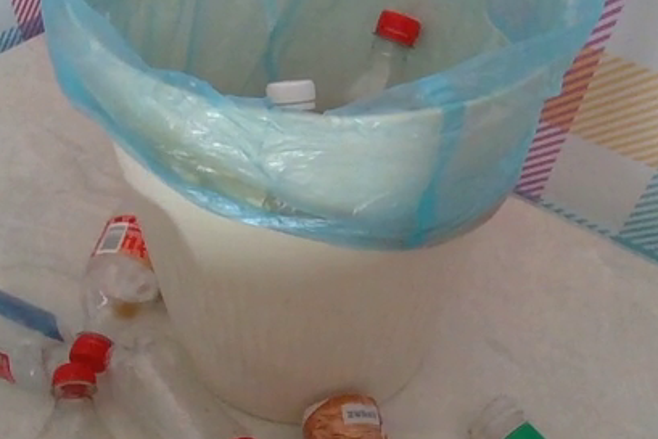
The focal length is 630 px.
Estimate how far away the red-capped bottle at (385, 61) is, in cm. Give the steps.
Real span ≈ 2.9 cm
Edges: (368, 54), (404, 69)
Apparent span = √((404 - 368)² + (69 - 54)²) = 39 px
Depth = focal length · real span / apparent span = 630 · 2.9 / 39 = 46.8 cm
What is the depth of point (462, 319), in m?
0.556
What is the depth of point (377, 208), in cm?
27.5
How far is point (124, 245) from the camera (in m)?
0.509
